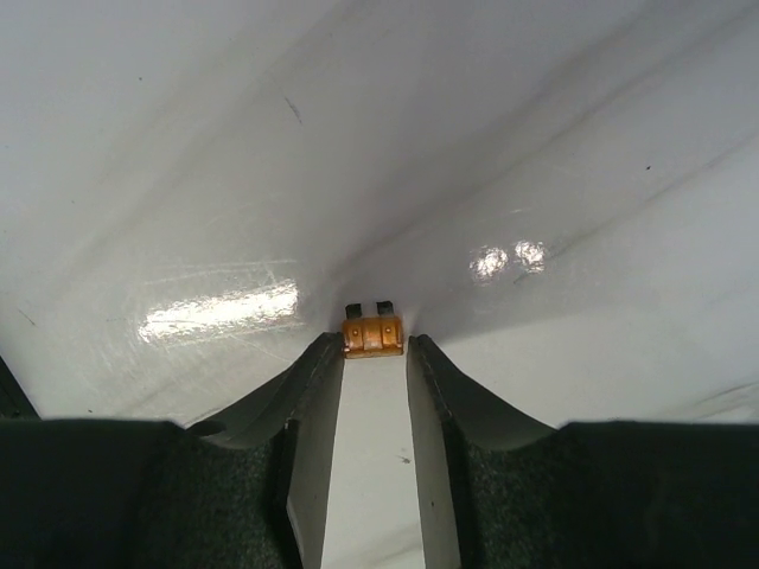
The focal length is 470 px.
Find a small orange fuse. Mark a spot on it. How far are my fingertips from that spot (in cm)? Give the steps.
Where the fingertips would meet: pixel (365, 344), depth ≈ 14.9 cm
Small orange fuse: pixel (372, 337), depth ≈ 14.5 cm
Forward = object depth − fingertip depth = 14.5 − 14.9 = -0.4 cm
Right of the fingertips ≈ 0.3 cm
Down from the fingertips ≈ -0.3 cm
Total distance = √(forward² + right² + down²) = √((-0.4)² + 0.3² + (-0.3)²) = 0.6 cm
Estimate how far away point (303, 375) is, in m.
0.103
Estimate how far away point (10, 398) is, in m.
0.157
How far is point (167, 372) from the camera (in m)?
0.159
